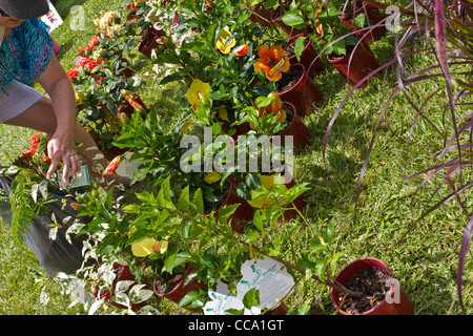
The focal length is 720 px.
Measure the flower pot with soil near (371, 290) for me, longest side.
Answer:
0.19 m.
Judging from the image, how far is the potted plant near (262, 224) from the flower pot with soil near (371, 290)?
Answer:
0.30 m.
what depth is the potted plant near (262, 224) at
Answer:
1.75 m.
